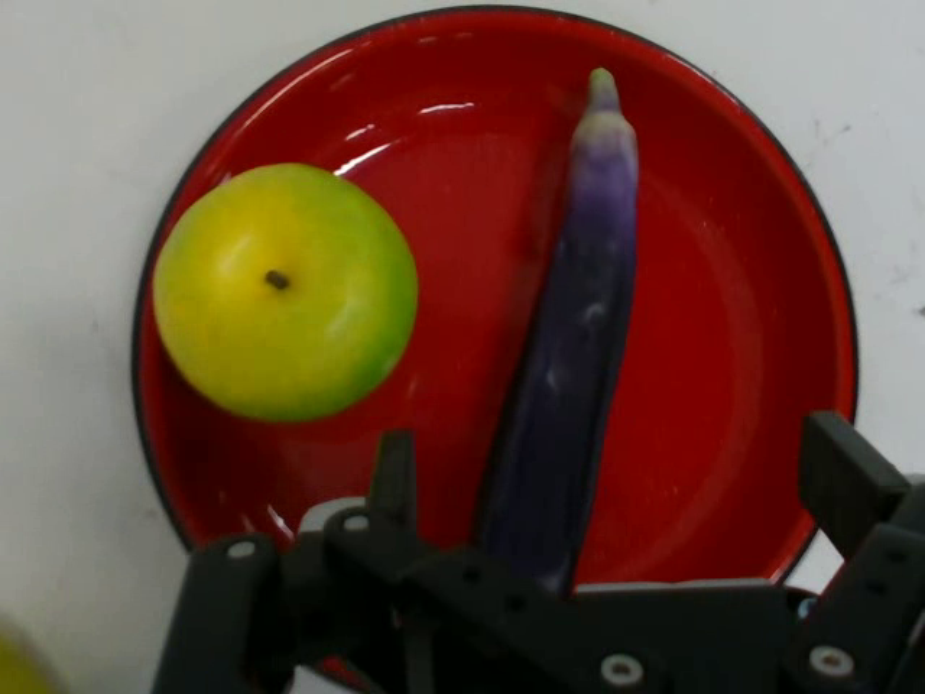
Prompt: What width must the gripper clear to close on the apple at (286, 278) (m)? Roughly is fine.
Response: Around 0.08 metres across.

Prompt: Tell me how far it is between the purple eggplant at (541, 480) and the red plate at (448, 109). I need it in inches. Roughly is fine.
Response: 6 inches or so.

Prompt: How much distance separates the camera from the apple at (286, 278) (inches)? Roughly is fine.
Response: Its depth is about 10 inches.

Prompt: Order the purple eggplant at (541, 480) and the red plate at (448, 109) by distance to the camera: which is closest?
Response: The purple eggplant, I think.

